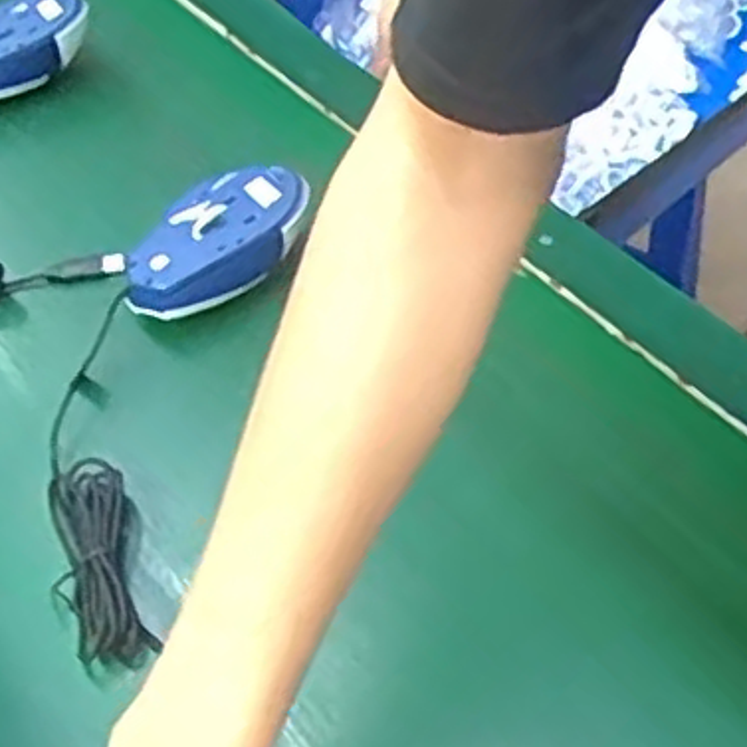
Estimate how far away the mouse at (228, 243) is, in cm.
65.1
